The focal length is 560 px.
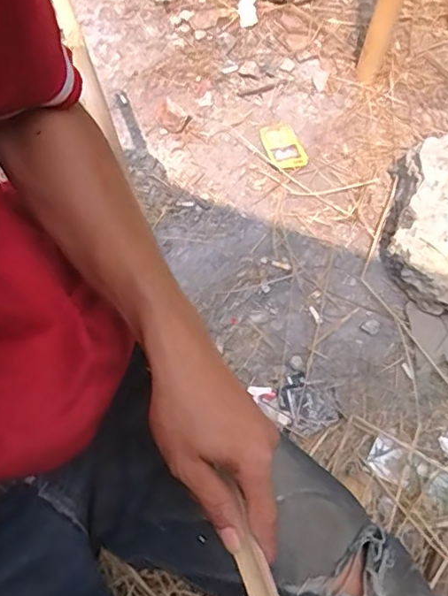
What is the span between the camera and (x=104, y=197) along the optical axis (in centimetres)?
40.5

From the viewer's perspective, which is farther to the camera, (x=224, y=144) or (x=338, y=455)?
(x=224, y=144)

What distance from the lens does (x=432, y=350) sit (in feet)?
2.895

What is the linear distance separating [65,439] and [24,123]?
0.748ft

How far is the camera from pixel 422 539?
2.414 ft

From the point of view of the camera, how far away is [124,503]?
49.6 cm

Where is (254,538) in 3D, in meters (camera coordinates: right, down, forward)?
(0.020, 0.156, 0.374)

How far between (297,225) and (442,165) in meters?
0.258

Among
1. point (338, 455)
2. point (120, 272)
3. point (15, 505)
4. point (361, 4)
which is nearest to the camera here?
point (120, 272)

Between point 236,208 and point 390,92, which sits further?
point 390,92

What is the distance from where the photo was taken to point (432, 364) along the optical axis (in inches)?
34.44

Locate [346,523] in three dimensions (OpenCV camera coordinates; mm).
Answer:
(117, 215, 540)

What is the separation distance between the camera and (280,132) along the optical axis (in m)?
1.037

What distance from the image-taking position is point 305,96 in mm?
1075

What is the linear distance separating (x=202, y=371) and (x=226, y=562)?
222 millimetres

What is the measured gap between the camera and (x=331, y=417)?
2.725ft

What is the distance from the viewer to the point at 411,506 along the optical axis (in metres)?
0.765

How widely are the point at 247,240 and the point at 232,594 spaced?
563mm

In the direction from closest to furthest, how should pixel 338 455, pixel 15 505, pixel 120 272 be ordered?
pixel 120 272
pixel 15 505
pixel 338 455

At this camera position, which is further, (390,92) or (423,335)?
(390,92)

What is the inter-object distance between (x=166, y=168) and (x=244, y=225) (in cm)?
17.8

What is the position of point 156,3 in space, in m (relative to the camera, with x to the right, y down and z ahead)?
(-0.138, -0.603, 1.138)

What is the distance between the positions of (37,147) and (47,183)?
2.7cm
